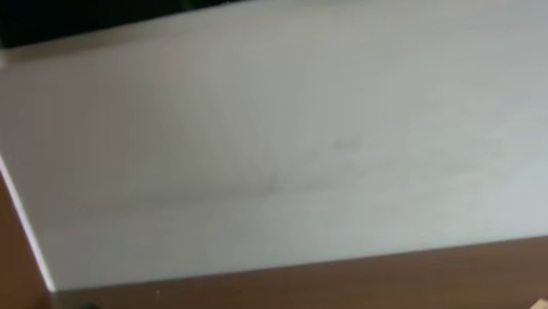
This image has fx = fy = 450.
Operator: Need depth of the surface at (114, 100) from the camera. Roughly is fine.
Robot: 67 centimetres from the camera.
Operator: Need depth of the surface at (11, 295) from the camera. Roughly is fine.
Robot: 71 centimetres from the camera.
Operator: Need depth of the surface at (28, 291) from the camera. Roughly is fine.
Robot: 74 centimetres from the camera.
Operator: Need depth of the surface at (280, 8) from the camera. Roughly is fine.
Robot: 59 centimetres from the camera.
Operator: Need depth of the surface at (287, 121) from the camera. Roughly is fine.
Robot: 63 centimetres from the camera.
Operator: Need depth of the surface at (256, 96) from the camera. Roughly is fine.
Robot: 63 centimetres from the camera.
